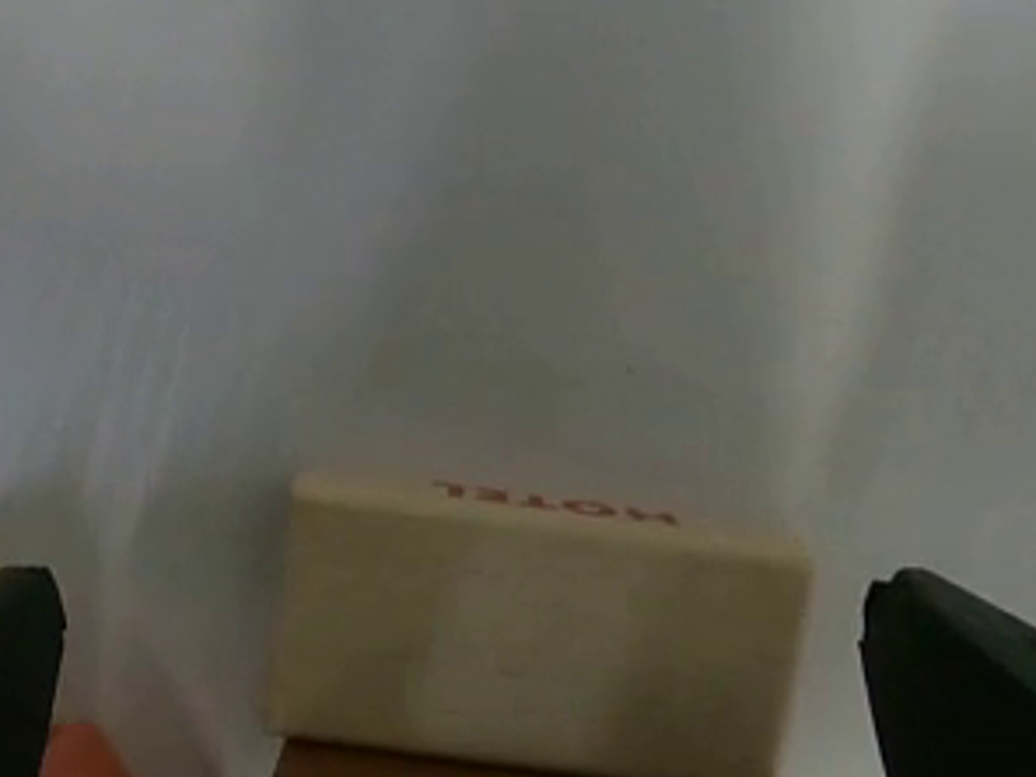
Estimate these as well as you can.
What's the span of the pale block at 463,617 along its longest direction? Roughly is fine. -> 6 centimetres
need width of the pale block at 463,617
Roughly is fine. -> 3 centimetres
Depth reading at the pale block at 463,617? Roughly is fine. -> 15 centimetres
